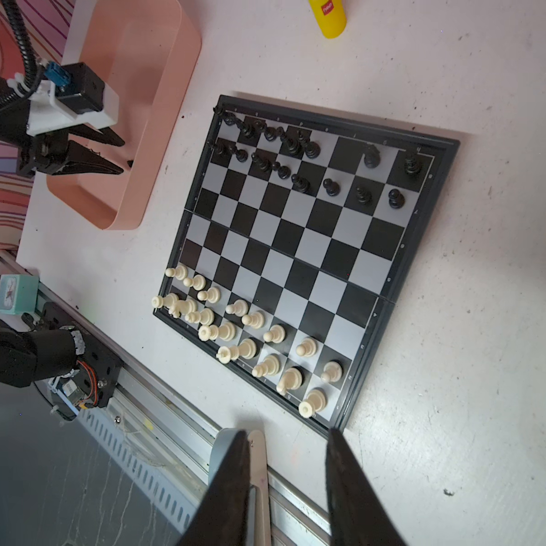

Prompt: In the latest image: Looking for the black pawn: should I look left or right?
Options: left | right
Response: right

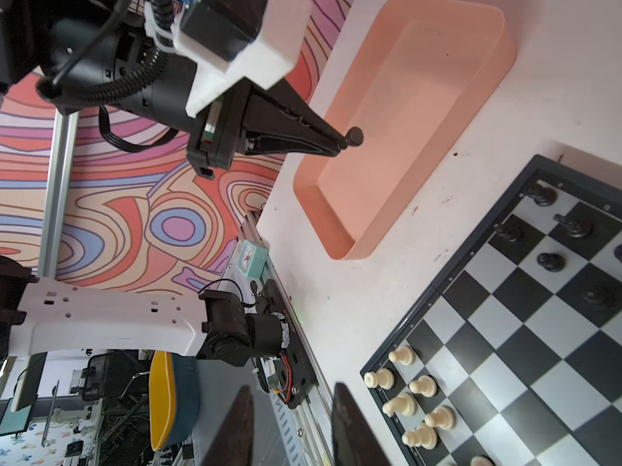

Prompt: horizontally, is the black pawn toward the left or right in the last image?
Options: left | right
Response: right

